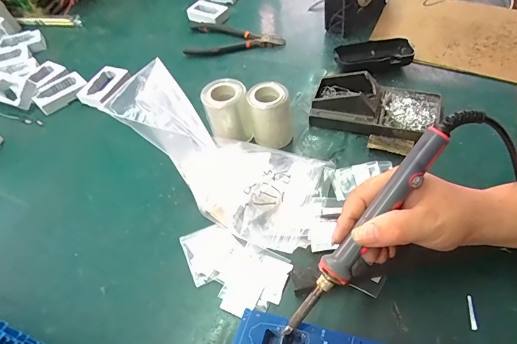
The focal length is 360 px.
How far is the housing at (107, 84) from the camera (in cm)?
51.7
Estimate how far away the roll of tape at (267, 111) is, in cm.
43.6
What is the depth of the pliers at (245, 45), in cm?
58.8
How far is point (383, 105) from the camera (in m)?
0.446
